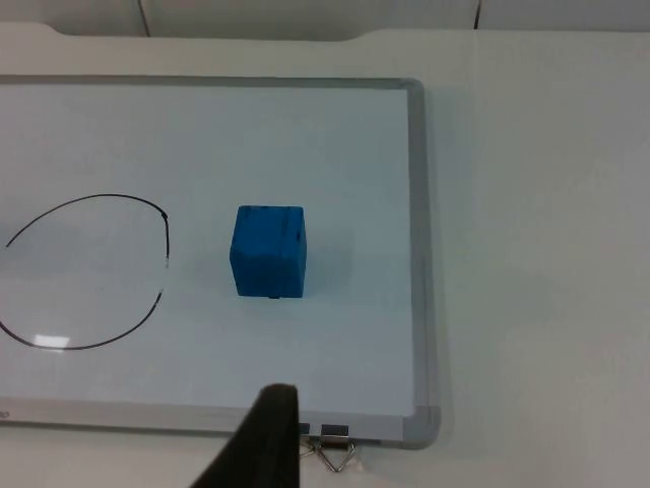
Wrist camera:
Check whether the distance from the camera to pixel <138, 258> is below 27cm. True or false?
False

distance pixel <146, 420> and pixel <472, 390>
21.8cm

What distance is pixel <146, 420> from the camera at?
41.1cm

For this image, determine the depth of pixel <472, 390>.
41.9cm

